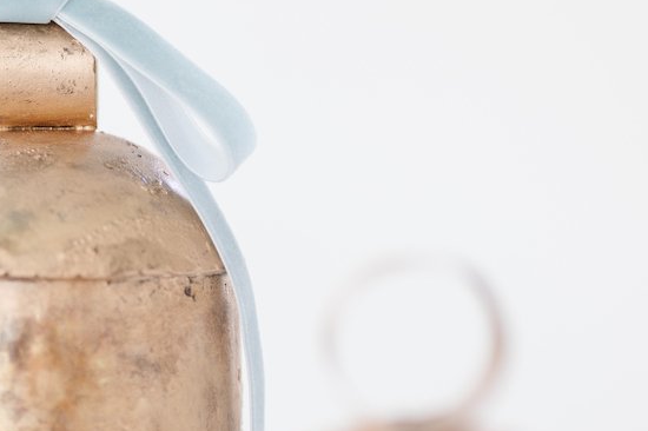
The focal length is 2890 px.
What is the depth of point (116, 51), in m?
0.79
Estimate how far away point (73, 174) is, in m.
0.77
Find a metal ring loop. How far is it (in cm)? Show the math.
Position in the image: (491, 345)
Endpoints: (385, 259), (460, 426)
Size in pixels = √((460 − 385)² + (426 − 259)²) = 183 px
Physical size ≈ 3.6 cm
Depth = focal length × physical size / size in pixels = 2890 × 3.6 / 183 = 56.9 cm
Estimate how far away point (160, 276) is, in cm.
75.3
